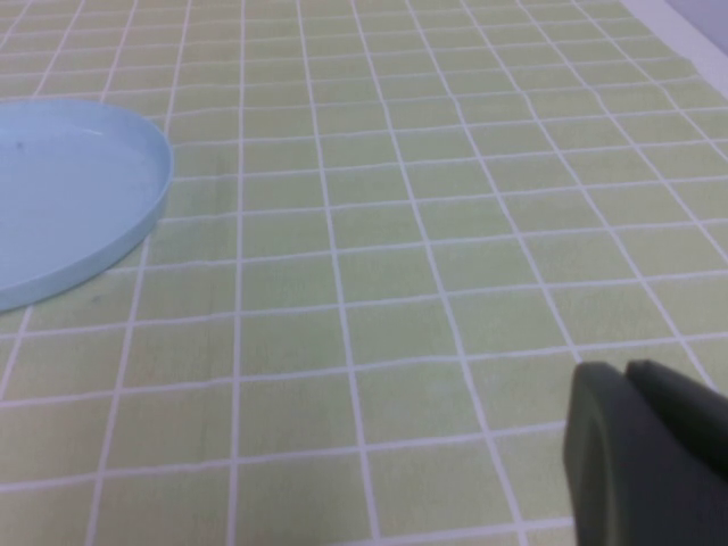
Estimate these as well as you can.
(1) does the blue plate at (x=68, y=193) sit further than 70 cm away from the lens
A) No
B) Yes
Solution: A) No
(2) Depth reading at the spot at (x=662, y=502)?
A) 68.5 cm
B) 7.4 cm
C) 32.5 cm
D) 15.5 cm
Solution: B) 7.4 cm
(3) distance from camera to the spot at (x=669, y=122)?
A) 11.9 cm
B) 48.5 cm
C) 24.0 cm
Solution: B) 48.5 cm
(4) What is the depth value of the spot at (x=559, y=428)?
A) 110.0 cm
B) 28.7 cm
C) 14.6 cm
D) 56.2 cm
Solution: B) 28.7 cm
(5) Depth ordering question: the spot at (x=721, y=319) in front of the spot at (x=489, y=113) relative to the camera?
A) No
B) Yes
Solution: B) Yes
(6) Tell me which of the spot at (x=424, y=146) and the spot at (x=388, y=528) is more distant from the lens.
A) the spot at (x=388, y=528)
B) the spot at (x=424, y=146)
Solution: B) the spot at (x=424, y=146)
